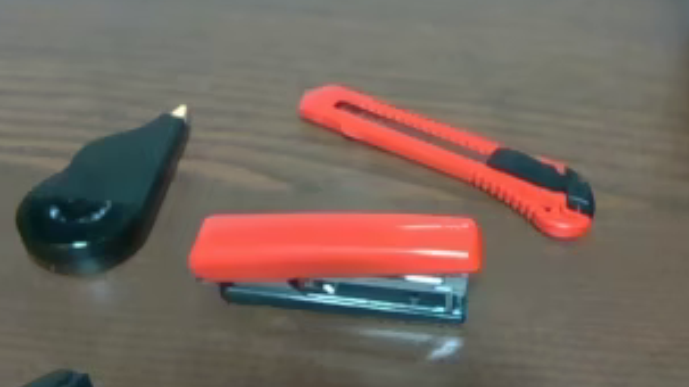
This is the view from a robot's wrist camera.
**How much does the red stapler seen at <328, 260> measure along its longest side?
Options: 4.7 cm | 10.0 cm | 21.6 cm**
10.0 cm

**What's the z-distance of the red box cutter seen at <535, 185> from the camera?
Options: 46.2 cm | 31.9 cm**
31.9 cm

